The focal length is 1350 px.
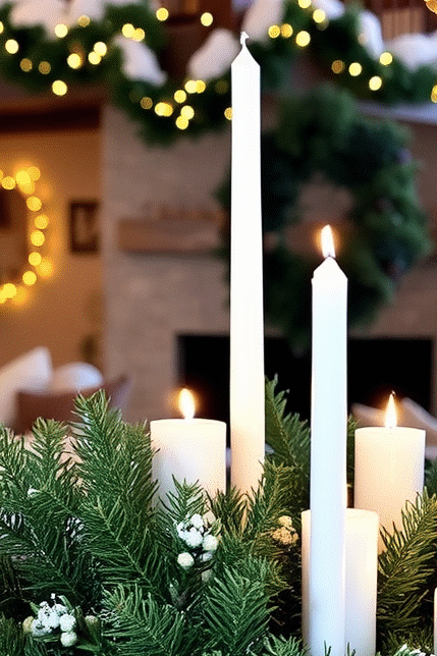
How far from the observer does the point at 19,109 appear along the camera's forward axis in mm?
8378

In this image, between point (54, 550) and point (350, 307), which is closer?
point (54, 550)

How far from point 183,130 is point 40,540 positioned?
593cm

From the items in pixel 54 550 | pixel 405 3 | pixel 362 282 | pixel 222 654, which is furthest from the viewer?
pixel 405 3

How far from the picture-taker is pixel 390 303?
7.34 meters

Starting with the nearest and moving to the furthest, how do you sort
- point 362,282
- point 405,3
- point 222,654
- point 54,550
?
point 222,654 < point 54,550 < point 362,282 < point 405,3

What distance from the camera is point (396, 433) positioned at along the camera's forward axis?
738mm

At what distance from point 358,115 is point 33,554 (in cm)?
589

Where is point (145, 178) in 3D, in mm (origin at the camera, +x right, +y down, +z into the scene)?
(-388, -789, 7294)

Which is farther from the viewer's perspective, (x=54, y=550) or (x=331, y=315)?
(x=54, y=550)

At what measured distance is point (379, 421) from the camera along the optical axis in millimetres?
3144

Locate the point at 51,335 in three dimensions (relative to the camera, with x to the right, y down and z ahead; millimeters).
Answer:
(-1109, 56, 9049)

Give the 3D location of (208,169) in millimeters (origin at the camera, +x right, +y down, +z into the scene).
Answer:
(-51, -838, 7273)

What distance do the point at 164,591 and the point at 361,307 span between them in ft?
19.7

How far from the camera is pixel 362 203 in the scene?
660 centimetres

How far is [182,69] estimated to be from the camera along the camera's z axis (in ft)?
21.4

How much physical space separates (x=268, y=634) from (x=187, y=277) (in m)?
6.64

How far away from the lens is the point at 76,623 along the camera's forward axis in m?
0.64

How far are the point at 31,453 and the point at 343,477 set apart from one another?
19 centimetres

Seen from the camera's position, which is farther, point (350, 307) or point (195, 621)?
point (350, 307)

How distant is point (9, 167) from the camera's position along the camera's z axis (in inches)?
367

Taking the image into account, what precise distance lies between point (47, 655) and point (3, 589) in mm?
96

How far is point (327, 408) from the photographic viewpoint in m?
0.57
